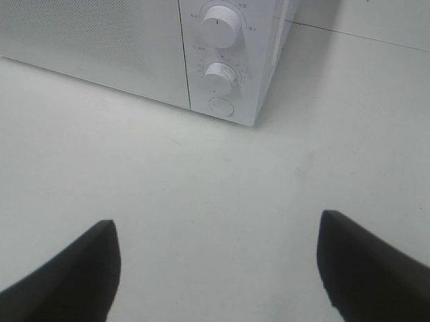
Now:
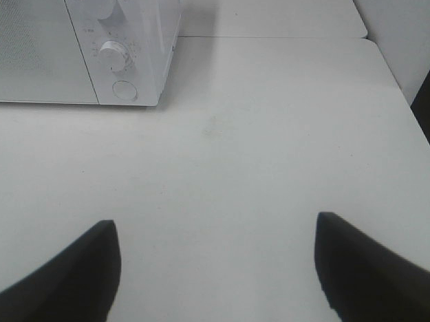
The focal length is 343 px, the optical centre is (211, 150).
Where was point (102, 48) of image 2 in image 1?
[209, 70]
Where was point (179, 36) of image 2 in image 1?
[291, 24]
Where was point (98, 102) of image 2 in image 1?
[190, 107]
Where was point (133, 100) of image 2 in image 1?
[227, 115]
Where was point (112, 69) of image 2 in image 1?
[215, 91]
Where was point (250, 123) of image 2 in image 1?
[352, 170]
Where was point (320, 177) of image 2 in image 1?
hidden
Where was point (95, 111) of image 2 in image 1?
[185, 115]
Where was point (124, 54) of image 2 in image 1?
[233, 81]
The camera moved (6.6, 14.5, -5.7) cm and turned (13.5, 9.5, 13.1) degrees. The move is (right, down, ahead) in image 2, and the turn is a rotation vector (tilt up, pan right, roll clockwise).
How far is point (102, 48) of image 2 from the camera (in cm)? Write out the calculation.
Same point in image 1: (209, 70)
Lens distortion: small
Without the rotation = (209, 70) rotated by (-13.5, -9.5, -13.1) degrees = (144, 160)
Shift in y = 160 - 48 = 112 px
Pixels from centre = 160 - 150 = 10 px
Depth = (focal length * move down - pixels from centre * move ahead) / shift = (343 * 14.5 - 10 * (-5.7)) / 112 = (4973.5 - (-57)) / 112 = 5030.5 / 112 = 44.9 cm
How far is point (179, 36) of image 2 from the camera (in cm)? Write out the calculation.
Same point in image 1: (291, 24)
Lens distortion: small
Without the rotation = (291, 24) rotated by (-13.5, -9.5, -13.1) degrees = (211, 104)
Shift in y = 104 - 36 = 68 px
Pixels from centre = 104 - 150 = -46 px
Depth = (focal length * move down - pixels from centre * move ahead) / shift = (343 * 14.5 - (-46) * (-5.7)) / 68 = (4973.5 - 262.2) / 68 = 4711.3 / 68 = 69.3 cm
